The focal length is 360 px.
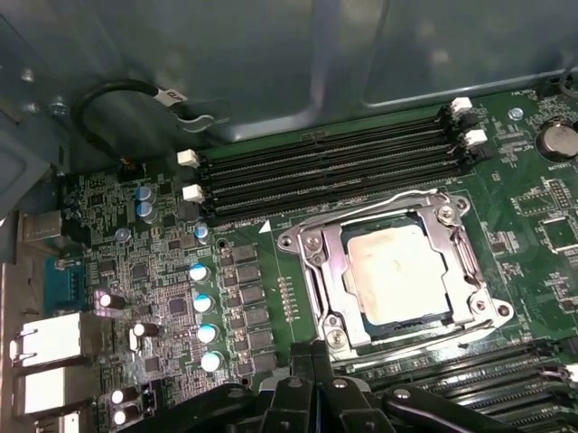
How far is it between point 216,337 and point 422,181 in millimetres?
131

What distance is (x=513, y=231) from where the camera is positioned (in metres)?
0.183

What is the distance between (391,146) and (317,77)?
2.24 inches

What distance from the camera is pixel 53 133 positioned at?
0.489 feet

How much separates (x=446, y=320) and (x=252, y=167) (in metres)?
0.122

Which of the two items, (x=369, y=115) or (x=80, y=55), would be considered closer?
(x=80, y=55)

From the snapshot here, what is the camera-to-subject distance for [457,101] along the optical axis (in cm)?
18.8

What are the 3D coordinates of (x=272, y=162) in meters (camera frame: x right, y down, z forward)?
(-0.008, -0.031, 0.196)

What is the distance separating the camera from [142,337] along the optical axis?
0.168 m

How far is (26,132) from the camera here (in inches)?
5.25

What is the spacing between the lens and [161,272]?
178 mm

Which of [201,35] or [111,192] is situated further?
[111,192]

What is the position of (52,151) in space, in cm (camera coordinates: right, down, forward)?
(-9.8, -2.9, 14.8)

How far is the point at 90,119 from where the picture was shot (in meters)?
0.158

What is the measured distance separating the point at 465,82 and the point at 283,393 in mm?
188

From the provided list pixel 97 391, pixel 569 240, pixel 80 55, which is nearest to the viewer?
pixel 80 55

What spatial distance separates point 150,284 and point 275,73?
118 mm

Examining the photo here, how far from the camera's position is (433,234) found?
0.176 m

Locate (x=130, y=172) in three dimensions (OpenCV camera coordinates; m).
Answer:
(-0.084, -0.025, 0.191)

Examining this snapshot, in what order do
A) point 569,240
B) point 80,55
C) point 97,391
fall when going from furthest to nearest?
point 569,240 → point 97,391 → point 80,55

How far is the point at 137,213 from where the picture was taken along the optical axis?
0.587 ft

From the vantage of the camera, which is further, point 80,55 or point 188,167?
point 188,167

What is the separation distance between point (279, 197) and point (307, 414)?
117 millimetres
